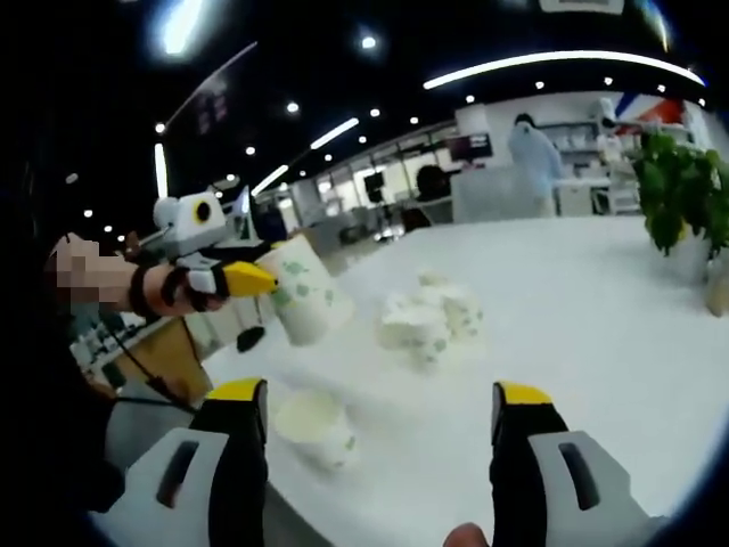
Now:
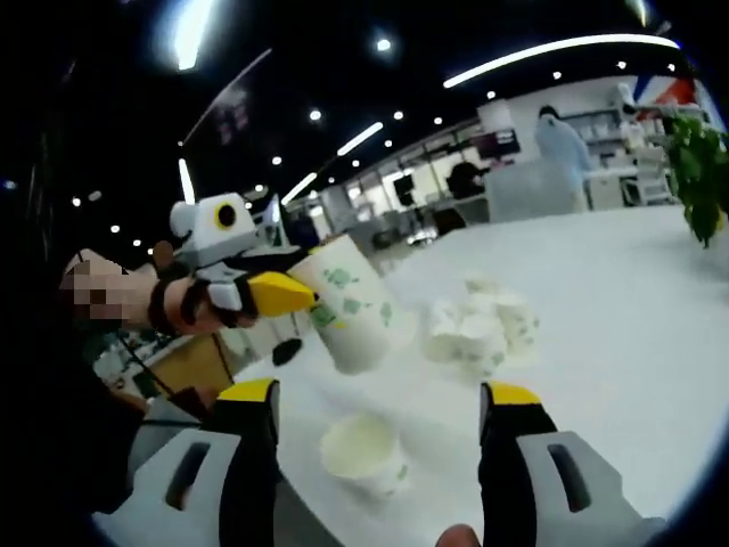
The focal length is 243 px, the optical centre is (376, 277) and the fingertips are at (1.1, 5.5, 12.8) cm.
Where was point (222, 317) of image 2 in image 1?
[193, 301]
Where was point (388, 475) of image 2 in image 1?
[336, 444]
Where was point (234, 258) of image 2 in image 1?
[207, 248]
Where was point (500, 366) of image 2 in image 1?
[443, 352]
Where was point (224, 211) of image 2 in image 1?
[202, 207]
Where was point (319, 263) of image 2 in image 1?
[280, 257]
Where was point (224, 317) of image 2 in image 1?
[195, 301]
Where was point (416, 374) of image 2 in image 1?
[368, 359]
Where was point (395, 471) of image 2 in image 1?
[343, 441]
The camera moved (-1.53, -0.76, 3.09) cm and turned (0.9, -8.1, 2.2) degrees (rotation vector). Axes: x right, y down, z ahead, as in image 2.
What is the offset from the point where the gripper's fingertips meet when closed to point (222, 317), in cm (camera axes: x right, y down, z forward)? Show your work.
In image 1: (193, 301)
Lens distortion: too large to triangulate
Depth: about 22.0 cm
Right of the camera: about -16.6 cm
Down from the camera: about 4.3 cm
Offset = (right, down, depth) - fingertips = (-16.6, 4.3, 22.0) - (1.1, 5.5, 12.8) = (-17.7, -1.2, 9.2) cm
Between the fingers? no
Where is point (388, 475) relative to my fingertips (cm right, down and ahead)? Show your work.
In image 1: (336, 444)
Lens distortion: too large to triangulate
Depth: about 14.7 cm
Right of the camera: about 1.0 cm
Down from the camera: about 16.0 cm
Offset = (right, down, depth) - fingertips = (1.0, 16.0, 14.7) - (1.1, 5.5, 12.8) = (-0.1, 10.5, 1.9) cm
Between the fingers? no
